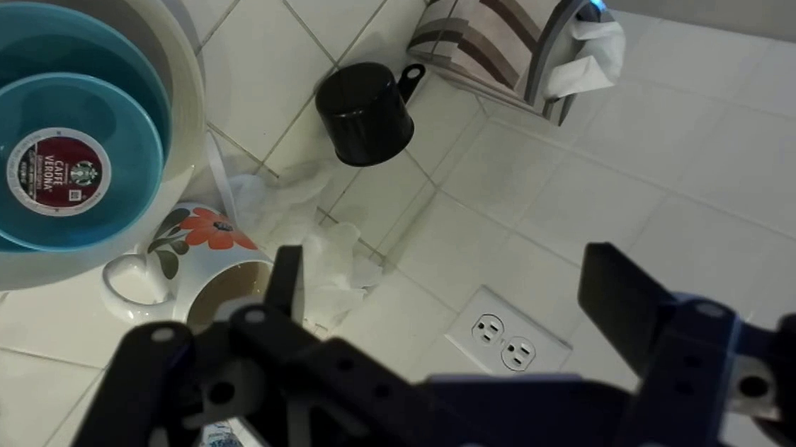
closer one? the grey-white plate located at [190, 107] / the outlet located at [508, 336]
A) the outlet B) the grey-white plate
B)
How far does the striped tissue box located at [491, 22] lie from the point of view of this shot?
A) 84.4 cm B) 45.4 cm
B)
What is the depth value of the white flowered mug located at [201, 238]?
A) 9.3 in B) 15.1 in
B)
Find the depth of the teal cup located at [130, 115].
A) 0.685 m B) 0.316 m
B)
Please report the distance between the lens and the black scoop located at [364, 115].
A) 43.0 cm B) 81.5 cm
A)
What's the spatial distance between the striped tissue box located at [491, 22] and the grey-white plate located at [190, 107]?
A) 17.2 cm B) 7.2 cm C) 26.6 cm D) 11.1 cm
C)
